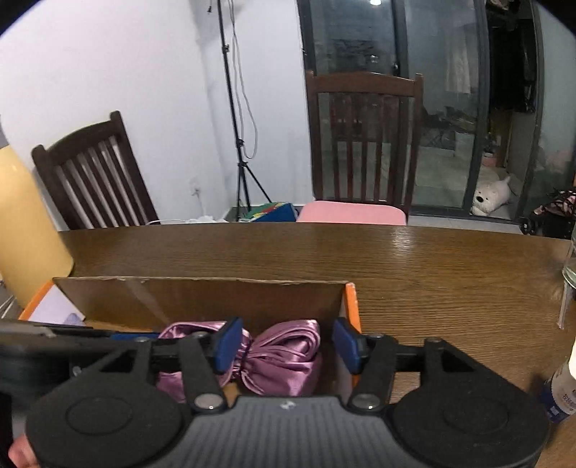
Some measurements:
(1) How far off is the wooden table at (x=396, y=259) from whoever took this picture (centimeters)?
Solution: Approximately 30.2cm.
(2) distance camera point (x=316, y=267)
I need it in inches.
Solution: Approximately 12.0in.
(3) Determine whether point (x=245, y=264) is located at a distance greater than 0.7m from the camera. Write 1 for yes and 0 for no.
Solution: 0
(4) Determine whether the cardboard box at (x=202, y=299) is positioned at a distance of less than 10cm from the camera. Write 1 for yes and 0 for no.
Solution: 0
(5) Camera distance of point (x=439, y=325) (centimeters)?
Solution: Approximately 22.2cm.
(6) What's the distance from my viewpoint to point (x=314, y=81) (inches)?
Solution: Approximately 29.2in.
